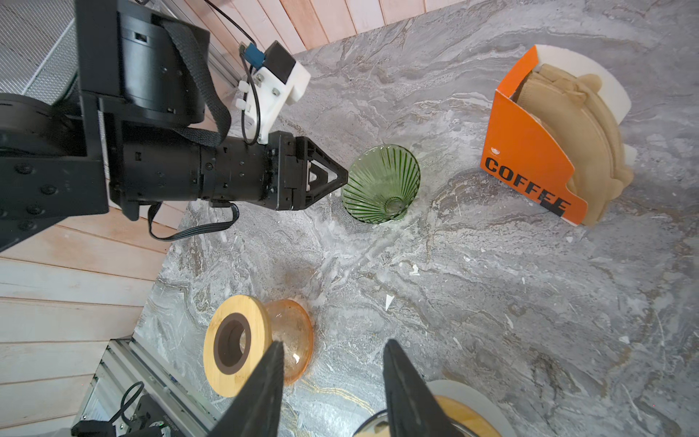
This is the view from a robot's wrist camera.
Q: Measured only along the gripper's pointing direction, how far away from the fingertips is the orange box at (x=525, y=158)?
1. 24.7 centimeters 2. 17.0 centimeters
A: 2
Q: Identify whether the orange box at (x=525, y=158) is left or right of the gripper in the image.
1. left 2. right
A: 2
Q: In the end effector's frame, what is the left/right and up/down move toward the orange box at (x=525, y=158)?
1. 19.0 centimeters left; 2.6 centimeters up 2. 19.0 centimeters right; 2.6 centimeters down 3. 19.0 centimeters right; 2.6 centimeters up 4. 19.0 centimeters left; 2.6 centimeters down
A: 3
